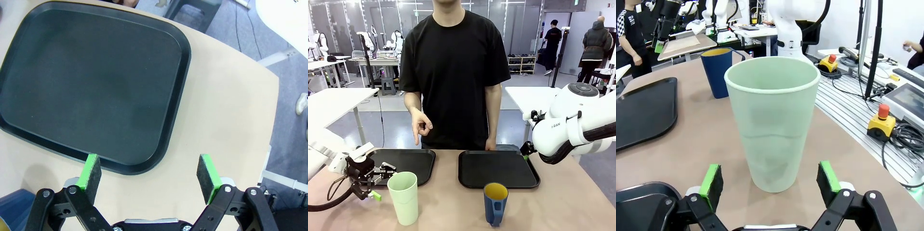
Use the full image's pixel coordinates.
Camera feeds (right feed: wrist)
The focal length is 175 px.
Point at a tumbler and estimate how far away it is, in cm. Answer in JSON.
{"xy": [773, 121], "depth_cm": 13.8}
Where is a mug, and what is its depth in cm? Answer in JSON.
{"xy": [720, 69], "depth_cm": 38.6}
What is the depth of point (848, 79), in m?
0.85
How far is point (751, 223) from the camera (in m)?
0.19
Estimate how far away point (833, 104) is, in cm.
65.8
